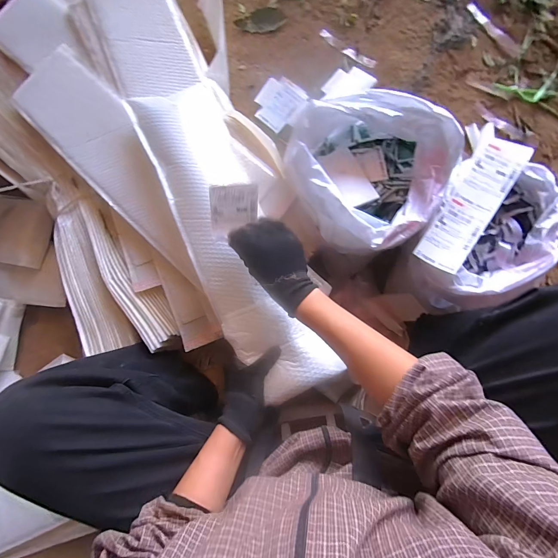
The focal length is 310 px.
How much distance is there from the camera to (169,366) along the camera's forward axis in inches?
23.64

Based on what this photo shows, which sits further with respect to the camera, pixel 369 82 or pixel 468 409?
pixel 369 82

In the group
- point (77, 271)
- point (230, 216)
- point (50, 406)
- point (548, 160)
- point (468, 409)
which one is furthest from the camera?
point (548, 160)

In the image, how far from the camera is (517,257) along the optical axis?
0.588 metres

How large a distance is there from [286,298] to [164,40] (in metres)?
0.630

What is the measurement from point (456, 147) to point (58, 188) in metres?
0.802

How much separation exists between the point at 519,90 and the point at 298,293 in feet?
2.670

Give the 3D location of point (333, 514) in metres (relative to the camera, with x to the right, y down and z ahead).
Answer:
(0.043, 0.188, 0.244)

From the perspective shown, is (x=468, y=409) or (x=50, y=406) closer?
(x=468, y=409)

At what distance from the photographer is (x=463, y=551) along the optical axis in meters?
0.205

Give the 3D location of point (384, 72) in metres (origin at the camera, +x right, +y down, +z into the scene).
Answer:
(0.271, -0.531, 0.786)

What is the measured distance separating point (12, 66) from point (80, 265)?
1.594 ft

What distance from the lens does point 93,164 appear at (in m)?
0.640

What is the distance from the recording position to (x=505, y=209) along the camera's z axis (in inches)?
23.33

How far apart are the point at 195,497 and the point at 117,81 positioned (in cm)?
77.1

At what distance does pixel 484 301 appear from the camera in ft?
1.817

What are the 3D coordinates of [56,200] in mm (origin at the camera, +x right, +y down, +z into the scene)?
(-490, -174, 676)

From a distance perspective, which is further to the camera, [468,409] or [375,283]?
[375,283]

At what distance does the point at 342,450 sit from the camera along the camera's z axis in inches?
15.88

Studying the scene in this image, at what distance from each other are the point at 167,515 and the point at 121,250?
19.15 inches

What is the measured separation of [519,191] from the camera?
1.904 feet

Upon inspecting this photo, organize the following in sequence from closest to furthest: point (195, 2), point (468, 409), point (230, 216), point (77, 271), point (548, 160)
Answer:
1. point (468, 409)
2. point (230, 216)
3. point (77, 271)
4. point (548, 160)
5. point (195, 2)

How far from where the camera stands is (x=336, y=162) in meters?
0.611
